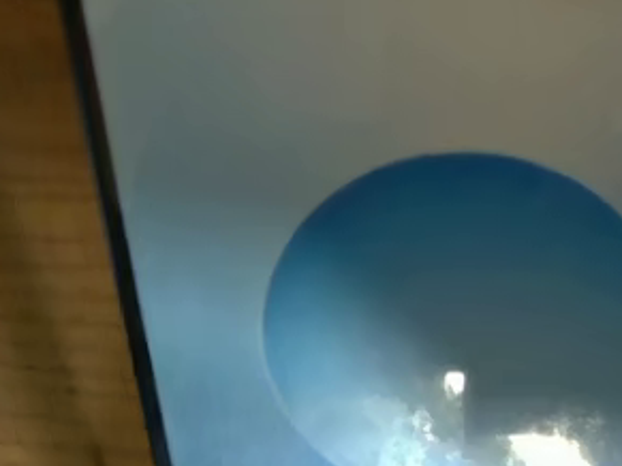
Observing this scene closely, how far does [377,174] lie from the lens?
0.07 metres

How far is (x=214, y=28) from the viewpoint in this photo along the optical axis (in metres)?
0.07

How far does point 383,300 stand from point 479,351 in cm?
1.2

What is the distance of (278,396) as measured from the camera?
3.25 inches

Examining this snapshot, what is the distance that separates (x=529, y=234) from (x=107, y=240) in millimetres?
46

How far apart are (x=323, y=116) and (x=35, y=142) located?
35 millimetres

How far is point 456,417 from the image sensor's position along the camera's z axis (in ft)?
0.26

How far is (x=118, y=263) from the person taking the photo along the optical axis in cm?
8.2

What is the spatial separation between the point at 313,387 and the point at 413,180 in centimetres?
2.8

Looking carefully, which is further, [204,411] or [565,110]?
[204,411]

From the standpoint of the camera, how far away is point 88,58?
73mm

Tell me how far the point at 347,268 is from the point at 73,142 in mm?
34

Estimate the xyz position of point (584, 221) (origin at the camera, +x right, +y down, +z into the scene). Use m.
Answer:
(0.028, -0.001, 0.067)

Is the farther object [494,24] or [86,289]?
[86,289]

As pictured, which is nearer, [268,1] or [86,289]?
[268,1]

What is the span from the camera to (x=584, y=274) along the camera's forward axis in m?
0.07

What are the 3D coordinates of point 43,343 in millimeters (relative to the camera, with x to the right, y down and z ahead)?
(-34, 14, 96)

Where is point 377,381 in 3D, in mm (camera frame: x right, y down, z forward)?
(8, 17, 79)

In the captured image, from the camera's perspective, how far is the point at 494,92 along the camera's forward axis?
0.07m

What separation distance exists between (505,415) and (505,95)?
1.44 inches

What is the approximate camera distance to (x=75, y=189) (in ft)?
0.28
